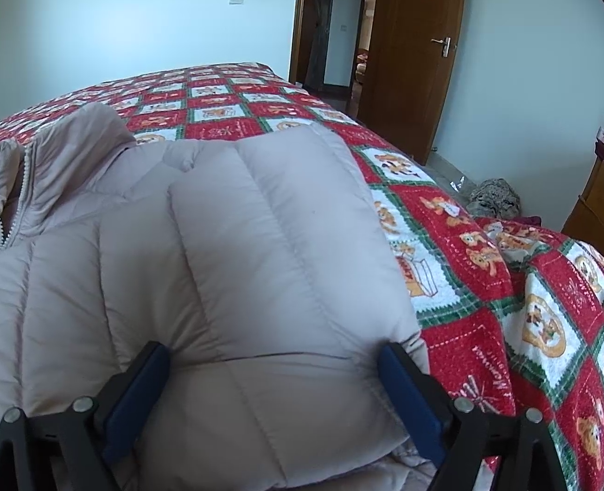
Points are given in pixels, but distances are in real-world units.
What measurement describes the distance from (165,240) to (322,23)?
3794 mm

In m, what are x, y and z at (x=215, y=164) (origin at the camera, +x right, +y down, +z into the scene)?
(-0.040, -0.039, 0.128)

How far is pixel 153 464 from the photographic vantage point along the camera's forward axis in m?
0.058

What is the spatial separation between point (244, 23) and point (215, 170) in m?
1.959

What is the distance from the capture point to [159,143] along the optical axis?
0.186 metres

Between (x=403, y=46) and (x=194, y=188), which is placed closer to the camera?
(x=194, y=188)

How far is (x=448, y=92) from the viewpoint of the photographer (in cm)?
150.8

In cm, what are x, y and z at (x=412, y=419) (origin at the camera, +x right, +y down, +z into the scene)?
(3.3, 4.8, 6.5)

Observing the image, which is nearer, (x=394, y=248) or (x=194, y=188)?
(x=194, y=188)

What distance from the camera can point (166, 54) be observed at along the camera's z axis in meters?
1.368

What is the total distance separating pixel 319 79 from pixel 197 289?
12.433ft

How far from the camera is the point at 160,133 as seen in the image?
29.7 centimetres

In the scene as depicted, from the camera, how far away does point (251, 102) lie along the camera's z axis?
418 millimetres

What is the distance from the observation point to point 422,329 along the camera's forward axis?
132mm

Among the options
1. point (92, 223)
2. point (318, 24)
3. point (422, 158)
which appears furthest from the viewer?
point (318, 24)

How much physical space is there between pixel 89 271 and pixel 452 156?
198.5 cm

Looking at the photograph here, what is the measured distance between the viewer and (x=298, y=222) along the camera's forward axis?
10.7 centimetres

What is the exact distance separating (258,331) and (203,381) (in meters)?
0.025

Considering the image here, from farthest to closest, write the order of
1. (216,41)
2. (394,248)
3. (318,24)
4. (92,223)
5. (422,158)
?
(318,24), (422,158), (216,41), (394,248), (92,223)

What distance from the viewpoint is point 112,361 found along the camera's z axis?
7.9cm

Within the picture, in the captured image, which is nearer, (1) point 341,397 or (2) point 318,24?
(1) point 341,397

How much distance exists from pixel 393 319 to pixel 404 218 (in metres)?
0.129

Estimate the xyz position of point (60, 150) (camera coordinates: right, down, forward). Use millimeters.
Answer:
(-148, -65, 123)
